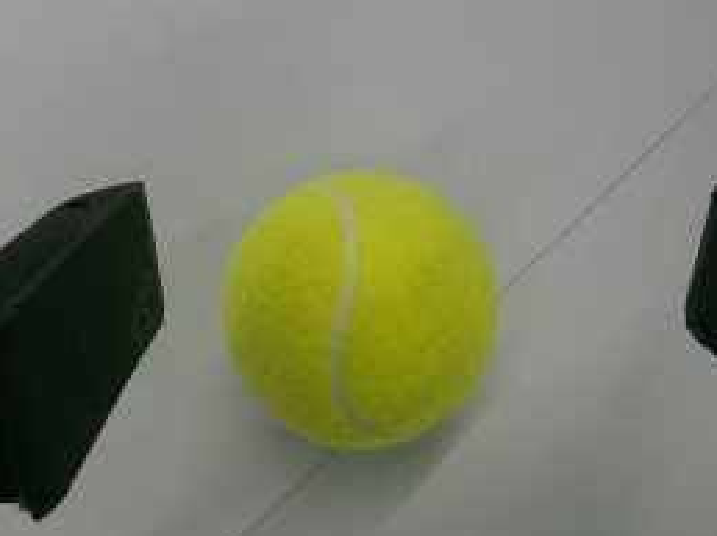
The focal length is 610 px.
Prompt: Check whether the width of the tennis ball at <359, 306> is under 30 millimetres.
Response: No.

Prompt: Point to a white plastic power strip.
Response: This image doesn't seem to have a white plastic power strip in it.

